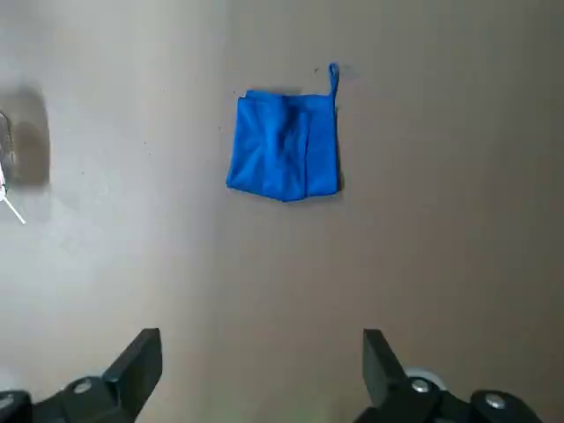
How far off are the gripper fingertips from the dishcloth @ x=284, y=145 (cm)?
37.0 cm
